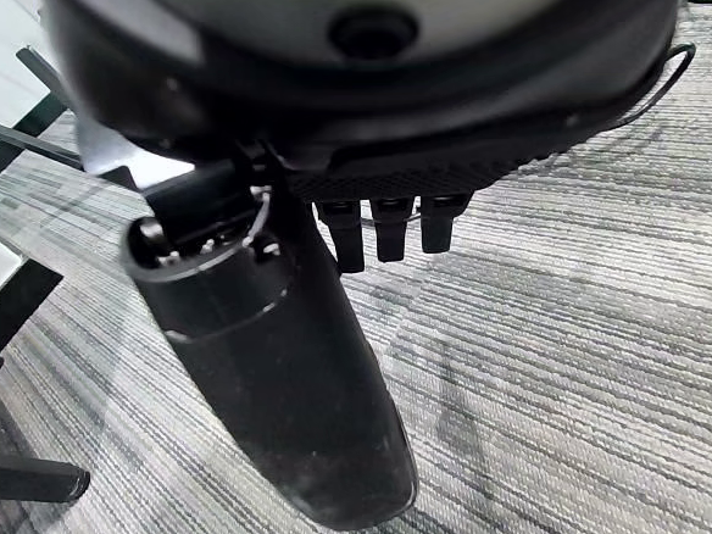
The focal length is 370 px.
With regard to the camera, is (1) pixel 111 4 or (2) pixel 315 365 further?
(2) pixel 315 365

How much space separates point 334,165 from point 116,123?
0.031 meters

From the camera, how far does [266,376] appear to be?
6.6cm

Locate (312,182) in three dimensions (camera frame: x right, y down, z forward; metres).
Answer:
(-0.008, -0.015, 0.067)

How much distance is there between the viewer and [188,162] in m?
0.057

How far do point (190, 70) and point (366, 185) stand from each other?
0.116 feet

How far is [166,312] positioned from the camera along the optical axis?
61 mm

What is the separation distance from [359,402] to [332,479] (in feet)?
0.060

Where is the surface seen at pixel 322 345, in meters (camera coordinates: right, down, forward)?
(-0.007, 0.015, 0.071)

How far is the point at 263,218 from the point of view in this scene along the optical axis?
61 millimetres

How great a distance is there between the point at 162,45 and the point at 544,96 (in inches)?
1.92

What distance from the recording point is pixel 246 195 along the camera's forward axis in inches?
2.40

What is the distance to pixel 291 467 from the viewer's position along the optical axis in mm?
76

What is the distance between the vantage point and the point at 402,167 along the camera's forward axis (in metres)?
0.066

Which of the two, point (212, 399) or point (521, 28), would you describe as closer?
point (521, 28)

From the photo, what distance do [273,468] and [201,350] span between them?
32 millimetres

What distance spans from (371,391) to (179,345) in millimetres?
42

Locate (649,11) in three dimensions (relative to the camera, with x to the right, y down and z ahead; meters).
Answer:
(0.035, -0.031, 0.046)

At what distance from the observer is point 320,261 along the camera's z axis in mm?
76

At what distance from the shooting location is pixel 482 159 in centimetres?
6.4
